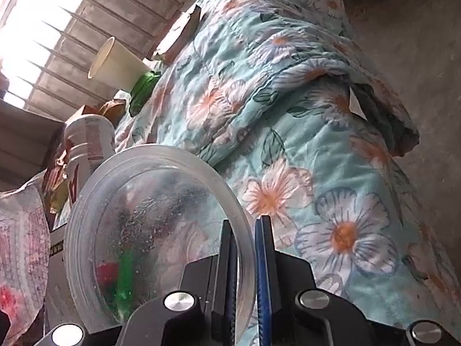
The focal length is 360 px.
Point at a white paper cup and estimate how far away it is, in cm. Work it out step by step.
Pixel: (117, 68)
Edge pixels: (104, 84), (131, 52)
Size in pixels = √((131 − 104)² + (84 − 52)²) = 42 px
Real size ≈ 6.4 cm
Depth = focal length × real size / size in pixels = 360 × 6.4 / 42 = 54.9 cm
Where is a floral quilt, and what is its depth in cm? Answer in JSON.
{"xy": [254, 97], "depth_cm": 30.4}
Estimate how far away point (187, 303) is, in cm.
7.6
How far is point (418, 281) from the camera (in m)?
0.177
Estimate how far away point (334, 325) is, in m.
0.067
